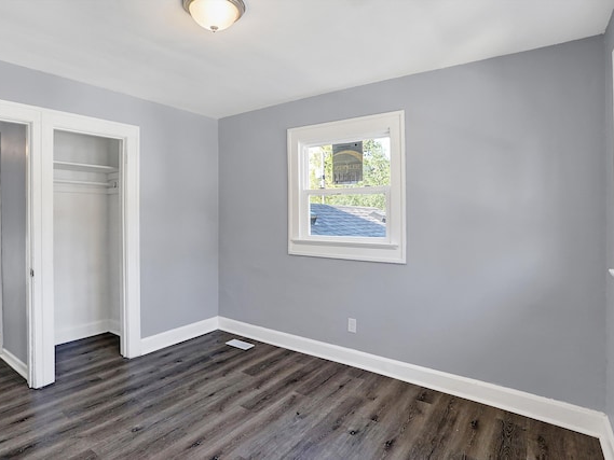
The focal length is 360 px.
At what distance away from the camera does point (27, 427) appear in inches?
89.0

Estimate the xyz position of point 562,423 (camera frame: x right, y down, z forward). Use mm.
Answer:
(1627, 1238, 2383)

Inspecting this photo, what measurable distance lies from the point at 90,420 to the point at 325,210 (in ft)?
8.12

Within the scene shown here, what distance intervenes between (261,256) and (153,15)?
2.43 meters

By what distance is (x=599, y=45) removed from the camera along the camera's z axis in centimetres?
228

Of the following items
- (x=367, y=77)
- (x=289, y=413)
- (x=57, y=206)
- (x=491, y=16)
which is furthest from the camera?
(x=57, y=206)

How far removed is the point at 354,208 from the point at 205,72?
1.70 metres

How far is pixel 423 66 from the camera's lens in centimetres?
277

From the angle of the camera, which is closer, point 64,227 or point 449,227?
point 449,227

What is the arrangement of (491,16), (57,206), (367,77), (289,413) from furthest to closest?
(57,206)
(367,77)
(289,413)
(491,16)

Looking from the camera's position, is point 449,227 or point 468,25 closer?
point 468,25

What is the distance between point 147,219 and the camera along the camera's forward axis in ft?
11.7

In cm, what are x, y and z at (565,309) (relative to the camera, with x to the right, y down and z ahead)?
(167, 51, 241)

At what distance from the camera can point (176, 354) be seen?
3.50 m

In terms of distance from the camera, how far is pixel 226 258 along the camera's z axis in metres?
4.20

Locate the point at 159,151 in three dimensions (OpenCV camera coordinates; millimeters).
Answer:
(-1498, -797, 3637)

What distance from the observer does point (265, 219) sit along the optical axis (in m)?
3.87

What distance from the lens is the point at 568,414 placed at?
7.81 ft

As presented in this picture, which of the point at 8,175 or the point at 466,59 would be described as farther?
the point at 8,175

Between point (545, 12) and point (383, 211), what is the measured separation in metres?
1.67

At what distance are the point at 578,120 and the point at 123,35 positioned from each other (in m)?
2.89

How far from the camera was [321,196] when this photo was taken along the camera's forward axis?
11.7 ft

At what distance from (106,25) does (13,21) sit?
517mm
